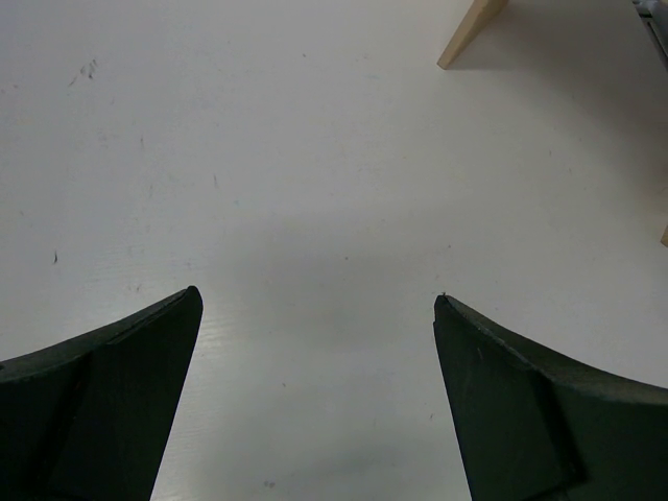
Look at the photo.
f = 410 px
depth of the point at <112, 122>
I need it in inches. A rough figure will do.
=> about 17 inches
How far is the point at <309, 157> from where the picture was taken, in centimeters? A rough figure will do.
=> about 47 centimeters
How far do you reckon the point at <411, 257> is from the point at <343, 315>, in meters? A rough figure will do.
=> about 0.10 meters
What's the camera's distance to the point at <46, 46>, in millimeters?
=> about 440 millimeters
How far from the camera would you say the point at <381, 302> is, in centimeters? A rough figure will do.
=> about 43 centimeters
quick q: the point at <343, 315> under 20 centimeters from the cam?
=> no
